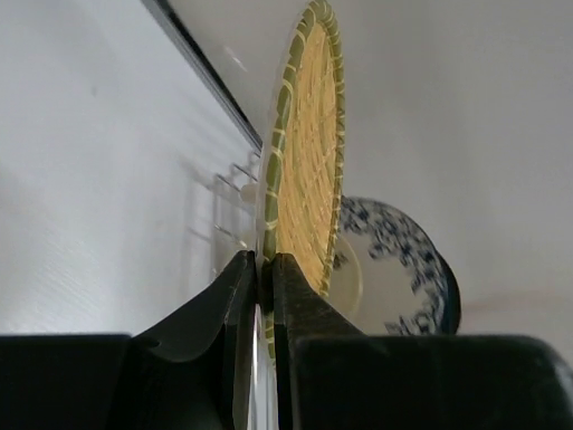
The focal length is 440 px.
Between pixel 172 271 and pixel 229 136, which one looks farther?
pixel 229 136

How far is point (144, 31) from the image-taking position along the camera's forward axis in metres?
0.47

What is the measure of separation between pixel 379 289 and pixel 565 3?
0.37 metres

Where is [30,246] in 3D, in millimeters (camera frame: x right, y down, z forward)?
(-177, 22, 298)

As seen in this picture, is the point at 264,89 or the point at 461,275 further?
the point at 461,275

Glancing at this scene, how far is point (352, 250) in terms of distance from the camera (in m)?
0.51

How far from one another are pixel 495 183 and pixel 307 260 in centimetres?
59.6

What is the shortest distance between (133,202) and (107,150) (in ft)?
0.17

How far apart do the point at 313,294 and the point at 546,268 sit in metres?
0.94

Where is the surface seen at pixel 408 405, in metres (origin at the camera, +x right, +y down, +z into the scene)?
(0.009, 0.013, 0.031)

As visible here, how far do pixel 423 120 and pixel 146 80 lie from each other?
14.91 inches

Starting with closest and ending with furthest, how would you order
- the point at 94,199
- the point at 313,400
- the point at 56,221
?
the point at 313,400 < the point at 56,221 < the point at 94,199

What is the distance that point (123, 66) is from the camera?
16.67 inches

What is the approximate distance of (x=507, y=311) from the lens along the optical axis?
0.98m

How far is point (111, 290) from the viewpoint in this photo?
35.1 cm

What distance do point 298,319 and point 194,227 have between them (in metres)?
0.40

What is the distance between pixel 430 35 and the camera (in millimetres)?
517

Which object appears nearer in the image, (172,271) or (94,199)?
(94,199)

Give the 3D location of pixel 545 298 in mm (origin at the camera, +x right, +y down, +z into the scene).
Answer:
(564, 182, 950)

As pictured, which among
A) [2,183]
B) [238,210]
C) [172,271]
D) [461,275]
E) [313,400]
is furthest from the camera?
[461,275]

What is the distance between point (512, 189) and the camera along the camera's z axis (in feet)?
2.33

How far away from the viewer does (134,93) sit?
430 mm

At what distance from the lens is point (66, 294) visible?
1.031 ft
